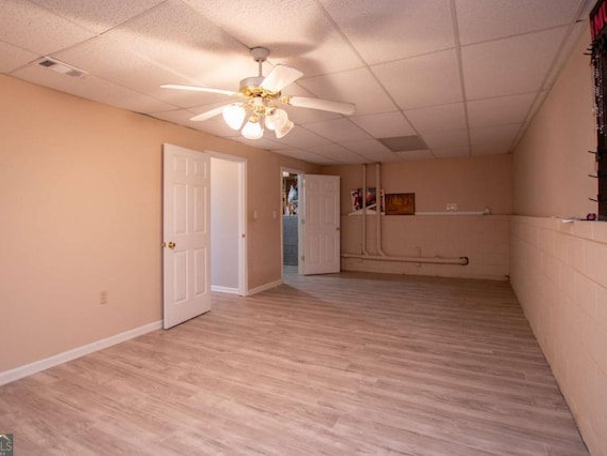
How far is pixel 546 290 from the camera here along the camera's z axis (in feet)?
9.81

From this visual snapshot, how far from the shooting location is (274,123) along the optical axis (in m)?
2.48

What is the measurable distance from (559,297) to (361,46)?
7.27 feet

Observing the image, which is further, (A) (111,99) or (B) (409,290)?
(B) (409,290)

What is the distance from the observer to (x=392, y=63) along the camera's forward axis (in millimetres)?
2498

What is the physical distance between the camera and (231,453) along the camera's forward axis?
1.80 m

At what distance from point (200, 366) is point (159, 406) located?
602 millimetres

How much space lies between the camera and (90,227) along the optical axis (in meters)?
3.10

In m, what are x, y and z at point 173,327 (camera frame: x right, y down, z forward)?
(-1.47, 1.12, 3.83)

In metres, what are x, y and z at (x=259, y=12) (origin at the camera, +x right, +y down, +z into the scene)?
(-0.24, -1.13, 1.81)

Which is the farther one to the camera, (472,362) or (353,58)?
(472,362)

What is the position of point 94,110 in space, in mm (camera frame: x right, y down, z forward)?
(-1940, -1085, 3109)

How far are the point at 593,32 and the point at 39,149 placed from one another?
147 inches

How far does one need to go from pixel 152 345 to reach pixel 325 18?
311 cm

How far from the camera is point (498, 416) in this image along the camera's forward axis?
214cm

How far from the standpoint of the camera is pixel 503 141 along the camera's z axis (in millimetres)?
5260

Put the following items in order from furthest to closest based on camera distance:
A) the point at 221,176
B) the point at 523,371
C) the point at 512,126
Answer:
1. the point at 221,176
2. the point at 512,126
3. the point at 523,371

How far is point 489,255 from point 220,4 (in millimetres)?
6310

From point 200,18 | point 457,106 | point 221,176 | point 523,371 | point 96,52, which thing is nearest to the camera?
point 200,18

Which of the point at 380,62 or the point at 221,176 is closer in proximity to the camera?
the point at 380,62

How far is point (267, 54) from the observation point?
88.3 inches

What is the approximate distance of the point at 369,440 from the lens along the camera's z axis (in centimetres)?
192

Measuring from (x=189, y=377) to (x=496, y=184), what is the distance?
6.09m
